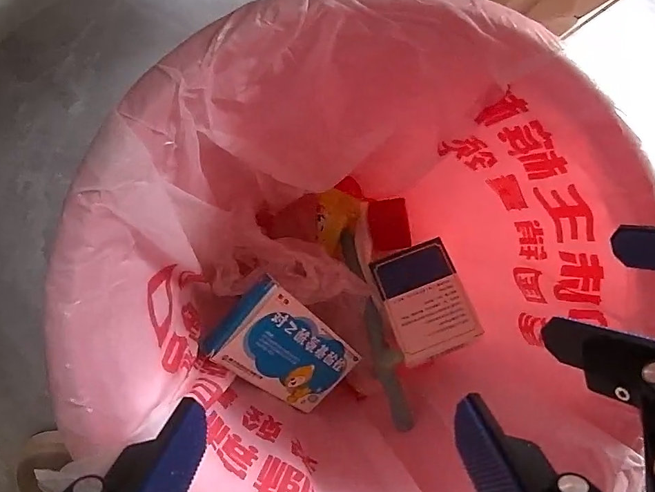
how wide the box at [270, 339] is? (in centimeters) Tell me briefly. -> A grasp on the box at [270, 339] requires a jaw opening of about 6.0cm.
